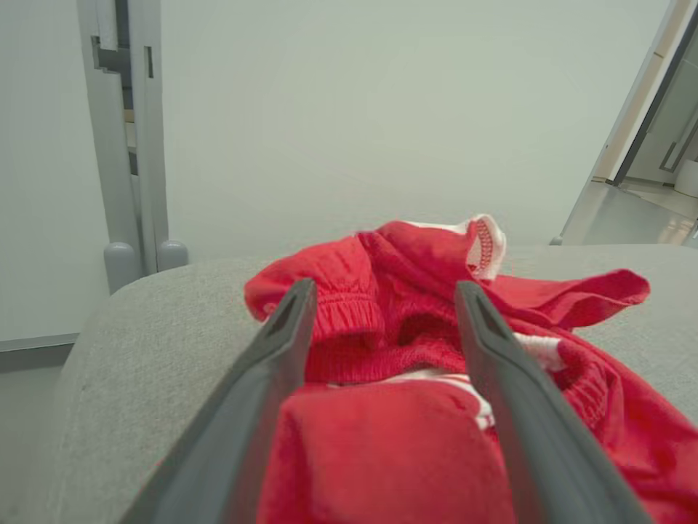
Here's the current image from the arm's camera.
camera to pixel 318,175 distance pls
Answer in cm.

59.9 centimeters or so.

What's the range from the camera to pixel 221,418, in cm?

Maybe 6.8 centimeters.

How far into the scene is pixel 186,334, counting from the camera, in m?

The camera is 0.246 meters from pixel 186,334.

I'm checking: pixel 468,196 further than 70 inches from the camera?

No.

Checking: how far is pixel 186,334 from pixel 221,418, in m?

I get 0.199 meters.

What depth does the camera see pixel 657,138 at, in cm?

I'd estimate 350.2 centimeters.

